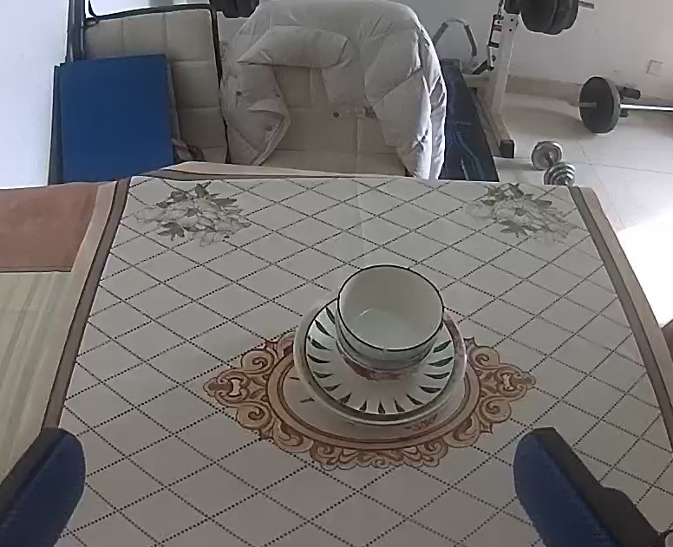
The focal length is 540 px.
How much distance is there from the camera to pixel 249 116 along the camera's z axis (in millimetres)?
1352

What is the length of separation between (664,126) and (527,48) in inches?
37.52

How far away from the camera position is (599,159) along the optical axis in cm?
225.2

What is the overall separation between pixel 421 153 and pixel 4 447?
1176 mm

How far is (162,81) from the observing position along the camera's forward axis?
50.00 inches

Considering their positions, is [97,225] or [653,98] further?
[653,98]

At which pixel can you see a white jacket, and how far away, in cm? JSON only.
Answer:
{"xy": [336, 87], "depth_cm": 131.9}

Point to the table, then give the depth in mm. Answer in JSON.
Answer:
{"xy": [206, 511], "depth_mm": 520}

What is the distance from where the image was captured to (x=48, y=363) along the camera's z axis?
2.081 ft

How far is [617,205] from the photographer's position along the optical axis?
80.04 inches

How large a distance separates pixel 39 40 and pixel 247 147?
63.7cm

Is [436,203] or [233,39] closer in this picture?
[436,203]

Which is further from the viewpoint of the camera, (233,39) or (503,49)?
(503,49)

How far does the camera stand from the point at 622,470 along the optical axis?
0.556m

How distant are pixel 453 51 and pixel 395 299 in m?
2.128

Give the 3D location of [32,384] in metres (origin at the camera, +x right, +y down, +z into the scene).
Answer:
(-0.401, 0.148, 0.611)

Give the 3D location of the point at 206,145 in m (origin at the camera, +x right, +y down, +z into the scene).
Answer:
(-0.371, -0.372, 1.468)

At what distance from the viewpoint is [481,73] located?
234.9 cm

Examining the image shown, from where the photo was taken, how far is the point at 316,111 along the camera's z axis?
1379mm
